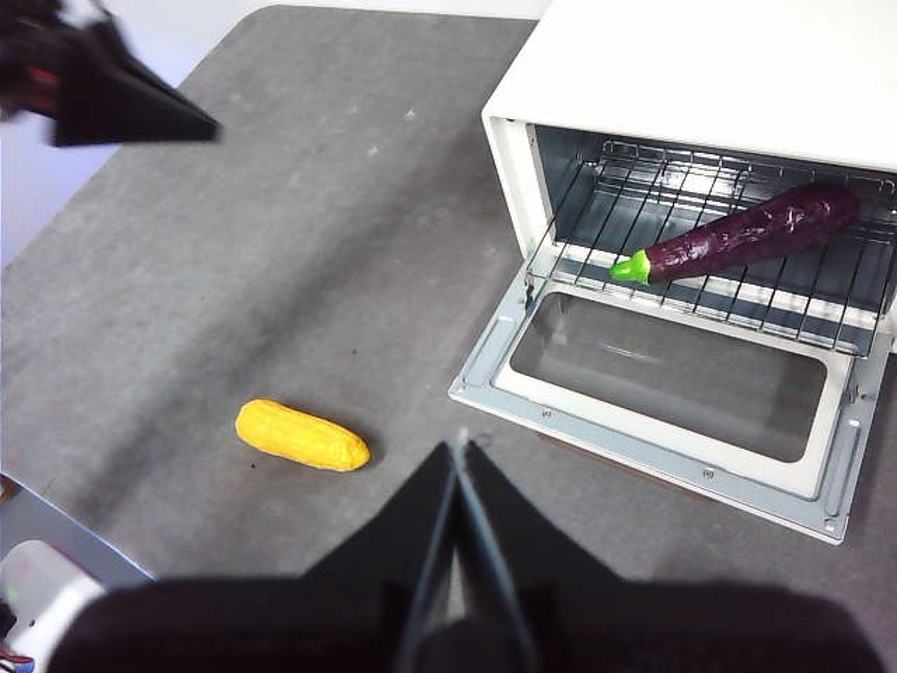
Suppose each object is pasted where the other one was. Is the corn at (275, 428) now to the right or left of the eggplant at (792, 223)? right
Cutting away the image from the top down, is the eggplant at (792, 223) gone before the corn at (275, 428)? yes
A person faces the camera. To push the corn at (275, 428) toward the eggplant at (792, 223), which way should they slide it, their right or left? left
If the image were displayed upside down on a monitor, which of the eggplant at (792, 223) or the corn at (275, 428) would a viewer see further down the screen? the eggplant
